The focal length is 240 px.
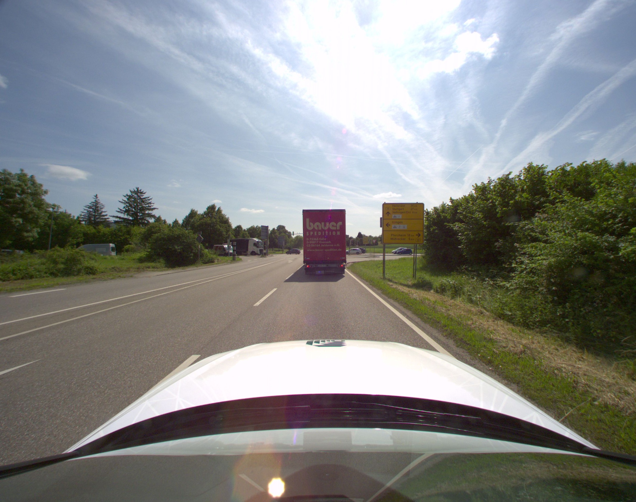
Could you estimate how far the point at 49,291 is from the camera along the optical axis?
917 centimetres

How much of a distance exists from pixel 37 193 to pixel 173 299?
83.4 ft

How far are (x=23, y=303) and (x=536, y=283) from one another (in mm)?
14573

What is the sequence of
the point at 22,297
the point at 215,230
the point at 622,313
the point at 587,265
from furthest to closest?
1. the point at 215,230
2. the point at 22,297
3. the point at 587,265
4. the point at 622,313

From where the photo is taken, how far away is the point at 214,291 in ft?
28.9

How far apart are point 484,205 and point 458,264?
4721 millimetres

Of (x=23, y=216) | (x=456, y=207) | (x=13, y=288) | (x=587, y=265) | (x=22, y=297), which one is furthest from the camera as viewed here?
(x=23, y=216)

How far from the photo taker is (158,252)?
84.6ft

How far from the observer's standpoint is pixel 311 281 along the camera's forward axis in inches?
455

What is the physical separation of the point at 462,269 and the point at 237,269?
16.0 m

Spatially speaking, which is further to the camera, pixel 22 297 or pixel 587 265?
pixel 22 297

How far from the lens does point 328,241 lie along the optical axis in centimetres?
1411

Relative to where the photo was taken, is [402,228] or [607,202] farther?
[402,228]

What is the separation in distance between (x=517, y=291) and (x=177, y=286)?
12.0 meters

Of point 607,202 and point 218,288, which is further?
point 218,288

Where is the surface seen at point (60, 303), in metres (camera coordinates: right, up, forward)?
(-7.82, -1.58, 7.10)

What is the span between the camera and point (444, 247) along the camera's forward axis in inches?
626

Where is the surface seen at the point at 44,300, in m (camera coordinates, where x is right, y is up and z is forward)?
(-8.80, -1.59, 7.52)

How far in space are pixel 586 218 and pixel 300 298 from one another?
7800mm

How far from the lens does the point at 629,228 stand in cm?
428

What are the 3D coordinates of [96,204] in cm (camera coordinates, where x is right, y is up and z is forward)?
(-5630, 1104, 5916)

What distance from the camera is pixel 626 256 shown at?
4452 mm

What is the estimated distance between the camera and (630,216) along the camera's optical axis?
501 cm
